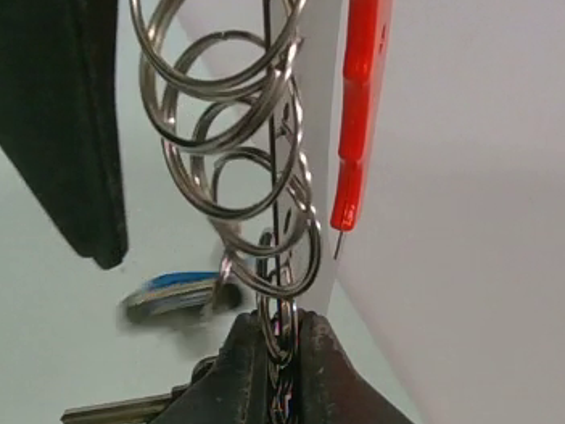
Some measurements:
What distance is the surface at <428, 245> from the camera at? I need it in mm.
725 mm.

Camera distance of the surface at <454, 253>? I need it in mm.
711 mm.

How much farther off is the surface at <467, 415> than the surface at <18, 216>? I need it in mm.
200 mm.

Can you tell how far the surface at <549, 415> is from the camera? I need it in mm.
678 mm.

Is the surface at <150, 390> out past 930 mm from the camera? True or false?
False.

How much distance lies between the surface at <428, 245> and the surface at <454, 253>, point to point? I need it in mm.
29 mm.

Give the depth of the surface at <31, 311> relative to the camera. I need it in mm.
488 mm.

